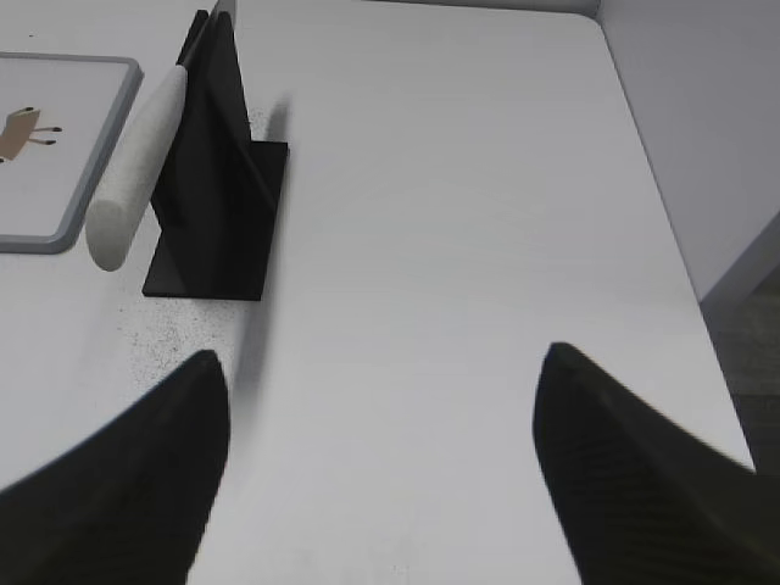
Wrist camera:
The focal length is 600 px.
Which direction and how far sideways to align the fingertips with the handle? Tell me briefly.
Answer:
About 111 mm to the left, I think.
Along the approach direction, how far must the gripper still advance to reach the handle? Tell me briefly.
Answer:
It's 155 mm.
